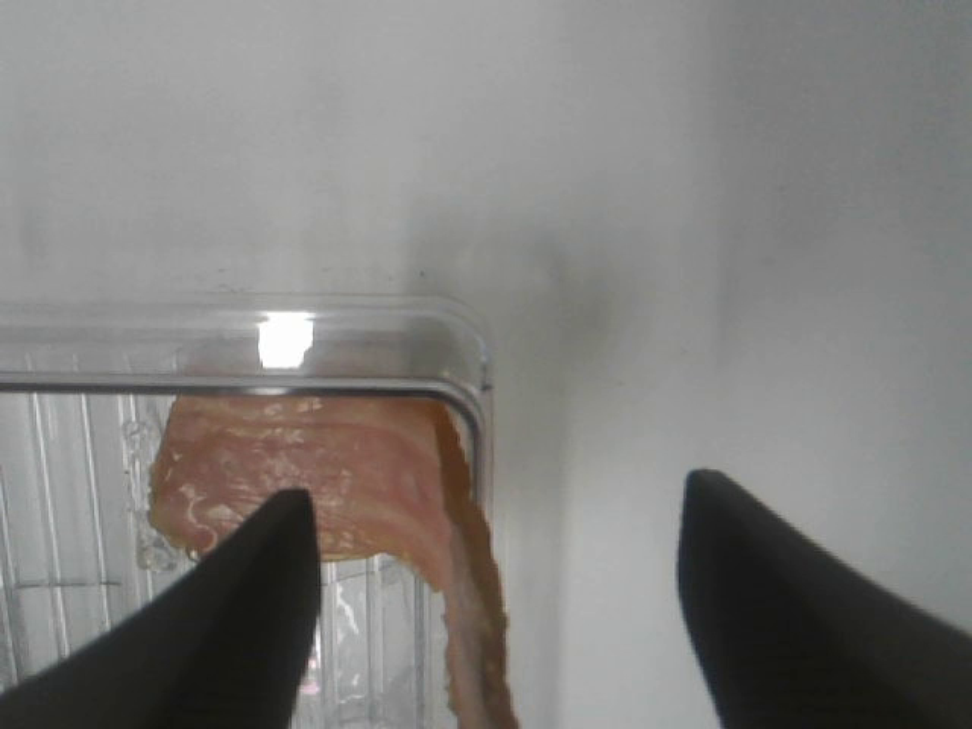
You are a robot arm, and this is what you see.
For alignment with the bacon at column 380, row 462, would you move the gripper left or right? Pretty sure it's left.
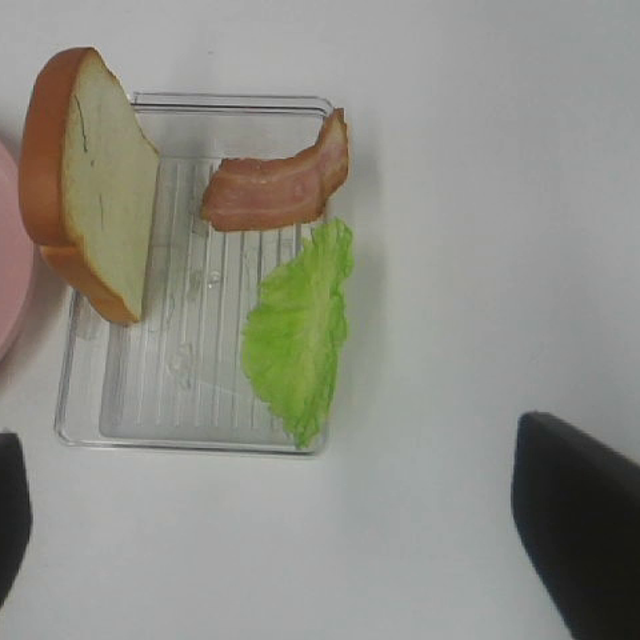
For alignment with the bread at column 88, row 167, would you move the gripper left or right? Pretty sure it's left.
